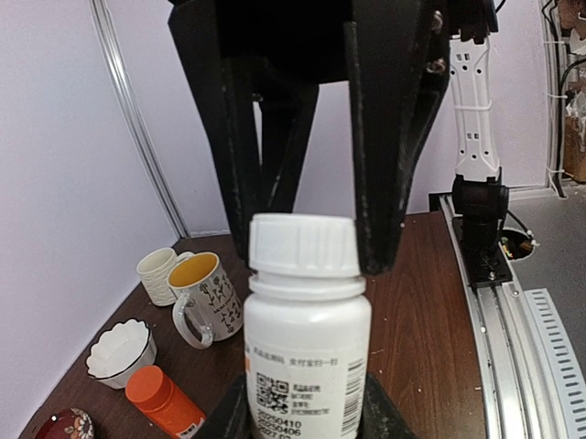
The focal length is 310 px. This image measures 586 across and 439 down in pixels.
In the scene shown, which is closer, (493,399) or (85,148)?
(493,399)

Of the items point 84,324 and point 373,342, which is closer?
point 373,342

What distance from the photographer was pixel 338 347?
0.06m

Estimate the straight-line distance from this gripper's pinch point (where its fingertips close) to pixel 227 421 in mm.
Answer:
37

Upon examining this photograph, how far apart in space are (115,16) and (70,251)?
63.7 centimetres

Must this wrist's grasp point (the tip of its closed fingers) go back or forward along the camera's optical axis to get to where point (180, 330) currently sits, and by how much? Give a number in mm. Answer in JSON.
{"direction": "forward", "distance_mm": 285}

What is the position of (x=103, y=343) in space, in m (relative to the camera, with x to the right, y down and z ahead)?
(-0.357, 0.207, 0.453)

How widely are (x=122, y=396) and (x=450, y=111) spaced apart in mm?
814

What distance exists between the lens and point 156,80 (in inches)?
26.73

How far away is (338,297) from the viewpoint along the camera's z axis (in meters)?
0.06

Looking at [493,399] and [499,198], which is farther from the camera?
[499,198]

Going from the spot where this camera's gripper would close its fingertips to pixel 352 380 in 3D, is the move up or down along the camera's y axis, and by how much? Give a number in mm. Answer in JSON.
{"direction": "up", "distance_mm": 18}

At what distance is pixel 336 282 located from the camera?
0.07 m

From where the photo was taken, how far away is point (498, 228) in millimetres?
423

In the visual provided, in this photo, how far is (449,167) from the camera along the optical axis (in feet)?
2.08

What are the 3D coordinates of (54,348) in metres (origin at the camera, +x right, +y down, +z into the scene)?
(-0.505, 0.245, 0.457)

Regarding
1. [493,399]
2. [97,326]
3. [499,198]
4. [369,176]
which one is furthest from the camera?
[97,326]

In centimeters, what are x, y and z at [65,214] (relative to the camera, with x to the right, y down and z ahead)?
(-51.5, -3.2, 53.7)

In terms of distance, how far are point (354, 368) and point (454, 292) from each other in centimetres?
41.4

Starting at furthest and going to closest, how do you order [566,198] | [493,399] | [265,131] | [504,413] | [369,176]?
[566,198] → [493,399] → [504,413] → [265,131] → [369,176]

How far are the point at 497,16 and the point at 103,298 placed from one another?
41.42 inches

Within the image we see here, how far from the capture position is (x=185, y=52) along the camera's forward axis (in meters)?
0.07

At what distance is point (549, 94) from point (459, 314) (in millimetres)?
516

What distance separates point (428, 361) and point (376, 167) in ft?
1.15

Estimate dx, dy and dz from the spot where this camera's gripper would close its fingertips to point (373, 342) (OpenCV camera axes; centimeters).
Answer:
(9.4, 9.8, 29.0)

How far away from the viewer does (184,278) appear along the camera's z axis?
0.45 metres

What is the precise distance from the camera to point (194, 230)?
0.90 m
